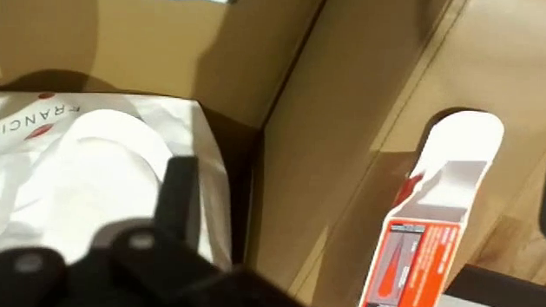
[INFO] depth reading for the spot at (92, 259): 11.8 centimeters
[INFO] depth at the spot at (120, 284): 11.2 centimeters
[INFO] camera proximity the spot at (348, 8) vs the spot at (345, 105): the spot at (345, 105)
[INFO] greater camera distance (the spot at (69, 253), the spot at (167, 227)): the spot at (69, 253)
